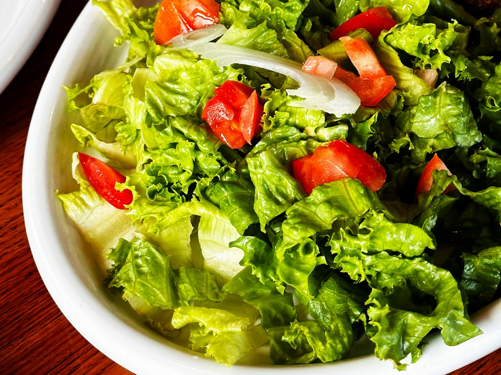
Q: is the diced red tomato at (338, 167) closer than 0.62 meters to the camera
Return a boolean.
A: True
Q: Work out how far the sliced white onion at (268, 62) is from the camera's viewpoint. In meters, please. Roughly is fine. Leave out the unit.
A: 0.46
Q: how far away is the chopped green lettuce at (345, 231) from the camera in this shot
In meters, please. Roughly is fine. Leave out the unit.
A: 0.42
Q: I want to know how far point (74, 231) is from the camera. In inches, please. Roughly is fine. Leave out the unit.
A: 18
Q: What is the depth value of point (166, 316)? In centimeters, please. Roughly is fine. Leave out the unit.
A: 44
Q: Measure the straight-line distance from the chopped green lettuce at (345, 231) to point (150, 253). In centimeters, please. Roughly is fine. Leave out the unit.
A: 7
